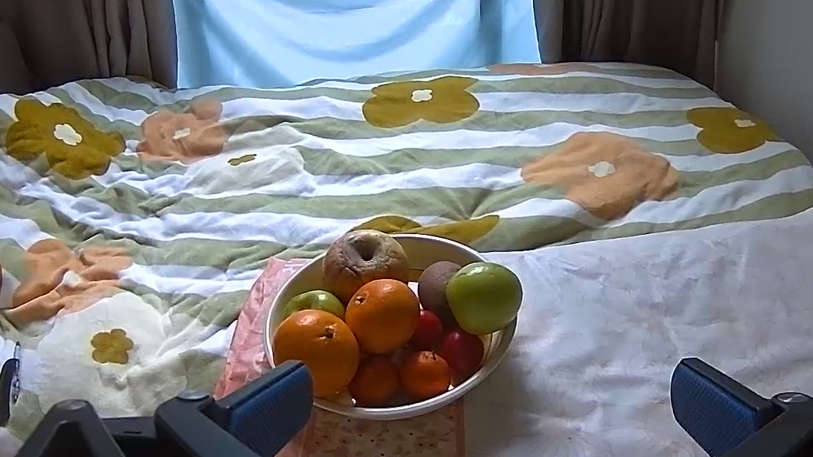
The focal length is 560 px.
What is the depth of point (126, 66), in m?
1.345
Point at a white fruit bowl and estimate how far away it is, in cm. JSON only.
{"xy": [425, 250], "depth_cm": 50.1}
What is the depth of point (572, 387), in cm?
40.7
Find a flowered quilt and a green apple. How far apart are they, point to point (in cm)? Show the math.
Flowered quilt: at (105, 223), depth ≈ 89.6 cm
Green apple: at (483, 294), depth ≈ 40.1 cm
Difference across the image ≈ 74.6 cm
Depth difference = 89.6 − 40.1 = 49.5 cm
Total distance = √(difference across the image² + depth difference²) = √(74.6² + 49.5²) = 89.5 cm
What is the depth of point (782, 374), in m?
0.406
